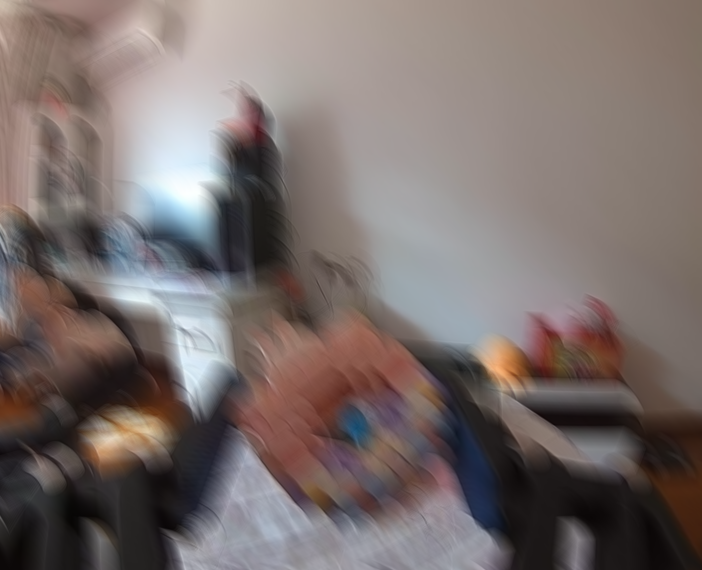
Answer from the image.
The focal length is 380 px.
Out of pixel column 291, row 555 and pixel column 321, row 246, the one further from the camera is pixel column 321, row 246.
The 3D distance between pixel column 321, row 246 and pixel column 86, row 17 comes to 8.3 feet.
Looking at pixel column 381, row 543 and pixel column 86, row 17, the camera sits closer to pixel column 381, row 543.
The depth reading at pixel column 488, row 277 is 4.9 feet.
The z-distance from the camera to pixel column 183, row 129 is 6.0 feet.
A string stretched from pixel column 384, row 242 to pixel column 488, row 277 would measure 1.5 feet.
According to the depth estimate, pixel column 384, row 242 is 5.3 feet from the camera.
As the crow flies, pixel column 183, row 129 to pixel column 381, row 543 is 6.9 feet.
